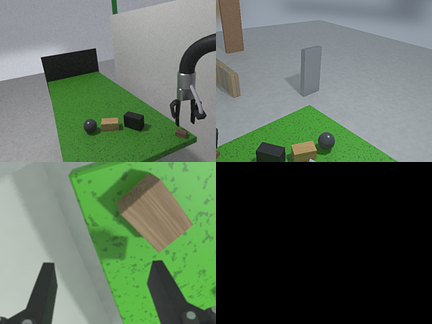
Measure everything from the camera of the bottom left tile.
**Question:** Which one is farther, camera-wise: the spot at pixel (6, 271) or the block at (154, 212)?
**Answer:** The spot at pixel (6, 271)

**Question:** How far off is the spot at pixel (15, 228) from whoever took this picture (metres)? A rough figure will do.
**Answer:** 0.40 m

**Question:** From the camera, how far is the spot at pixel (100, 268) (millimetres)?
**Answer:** 1033 mm

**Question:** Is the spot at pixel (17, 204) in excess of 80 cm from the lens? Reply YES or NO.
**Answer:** NO

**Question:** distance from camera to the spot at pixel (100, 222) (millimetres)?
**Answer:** 129 mm

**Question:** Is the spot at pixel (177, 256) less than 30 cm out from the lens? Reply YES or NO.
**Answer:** YES

